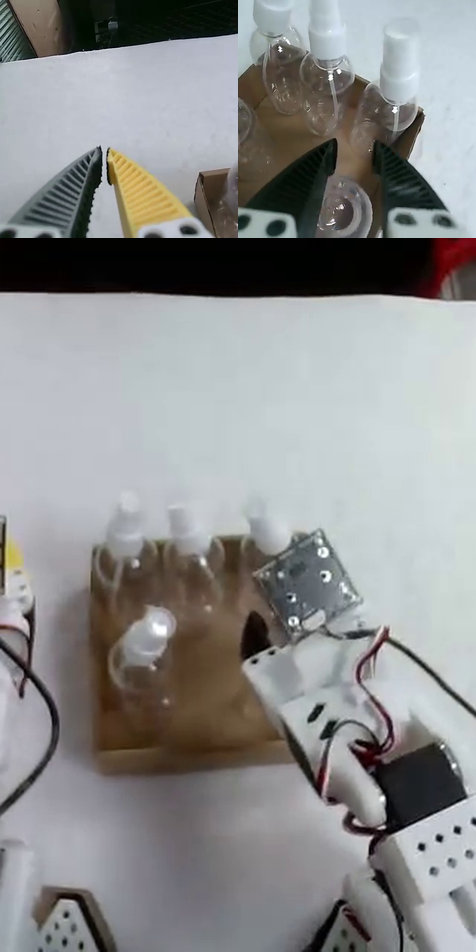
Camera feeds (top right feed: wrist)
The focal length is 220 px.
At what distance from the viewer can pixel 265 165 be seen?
0.219m

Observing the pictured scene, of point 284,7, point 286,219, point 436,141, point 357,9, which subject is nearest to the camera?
point 286,219

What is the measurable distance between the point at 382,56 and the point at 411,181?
0.247m

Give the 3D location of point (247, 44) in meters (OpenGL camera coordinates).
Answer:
(-0.145, 0.098, -0.295)

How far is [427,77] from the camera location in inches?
12.09

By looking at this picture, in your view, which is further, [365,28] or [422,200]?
[365,28]

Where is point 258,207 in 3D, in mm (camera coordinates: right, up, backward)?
(-37, -33, -82)

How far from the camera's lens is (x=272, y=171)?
0.229 metres

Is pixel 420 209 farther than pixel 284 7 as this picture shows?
No

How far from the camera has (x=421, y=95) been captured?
291 mm

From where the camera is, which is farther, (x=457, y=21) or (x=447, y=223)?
(x=457, y=21)

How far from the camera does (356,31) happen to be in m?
0.336

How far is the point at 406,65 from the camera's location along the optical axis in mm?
127

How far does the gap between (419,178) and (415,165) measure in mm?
148

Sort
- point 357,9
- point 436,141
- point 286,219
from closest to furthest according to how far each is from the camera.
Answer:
point 286,219, point 436,141, point 357,9

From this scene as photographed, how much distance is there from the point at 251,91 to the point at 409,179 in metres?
0.198

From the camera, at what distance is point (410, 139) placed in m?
0.222

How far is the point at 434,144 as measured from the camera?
0.849ft

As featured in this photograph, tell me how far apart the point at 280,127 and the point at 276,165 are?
0.044 meters

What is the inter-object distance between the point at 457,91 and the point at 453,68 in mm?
40

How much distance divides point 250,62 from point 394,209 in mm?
271

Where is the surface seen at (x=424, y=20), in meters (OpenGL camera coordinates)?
(0.109, 0.160, -0.367)

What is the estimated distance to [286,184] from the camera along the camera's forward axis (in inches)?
3.79
